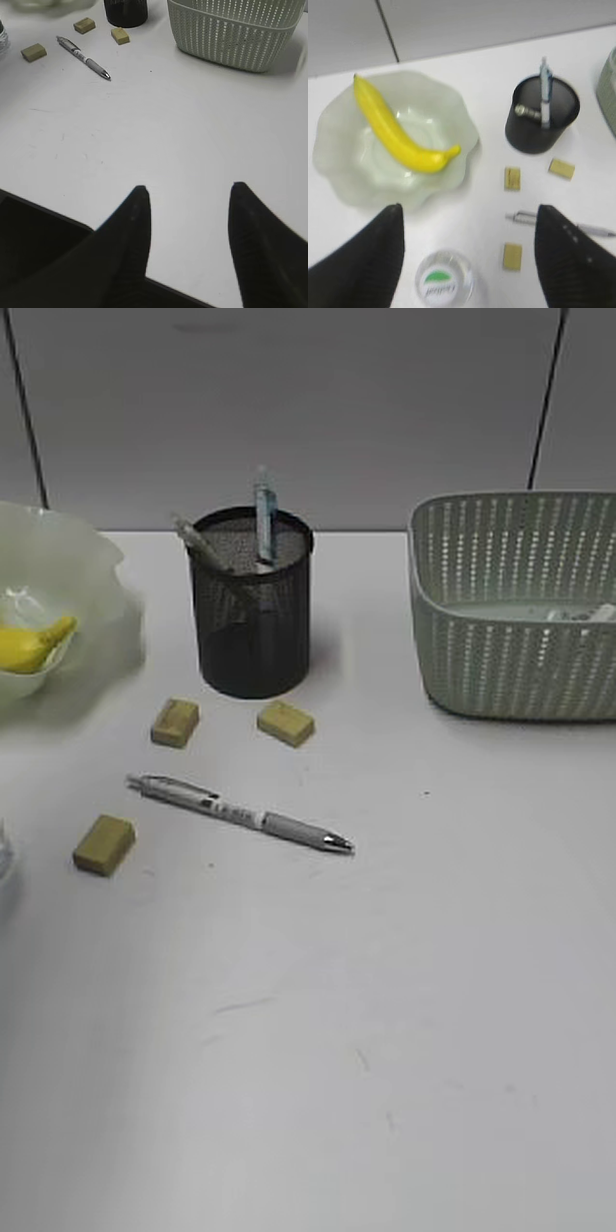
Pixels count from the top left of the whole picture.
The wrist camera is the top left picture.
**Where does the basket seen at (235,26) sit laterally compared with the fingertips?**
right: 7.0 cm

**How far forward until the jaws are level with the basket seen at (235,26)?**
~37.8 cm

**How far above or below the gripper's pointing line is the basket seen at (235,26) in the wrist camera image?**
up: 3.7 cm

